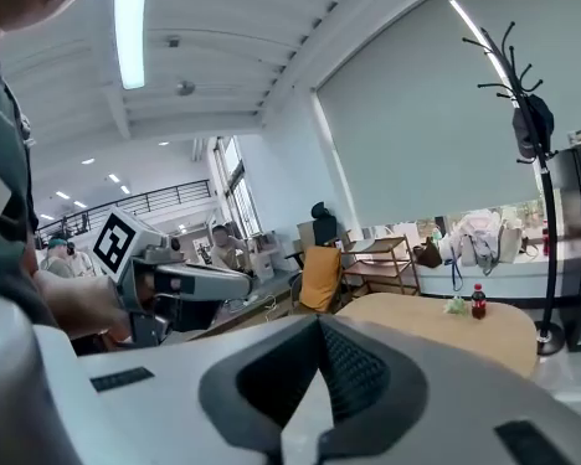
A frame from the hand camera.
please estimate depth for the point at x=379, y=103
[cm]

It's 141.9 cm away.

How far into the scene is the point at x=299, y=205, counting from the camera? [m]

Roughly 2.665 m from the viewpoint.

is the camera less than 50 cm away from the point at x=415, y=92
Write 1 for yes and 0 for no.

0

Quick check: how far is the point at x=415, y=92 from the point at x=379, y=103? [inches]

They're about 14.7 in apart.

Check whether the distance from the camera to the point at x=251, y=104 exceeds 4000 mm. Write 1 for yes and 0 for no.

0

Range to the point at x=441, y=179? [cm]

That's 119.6 cm.

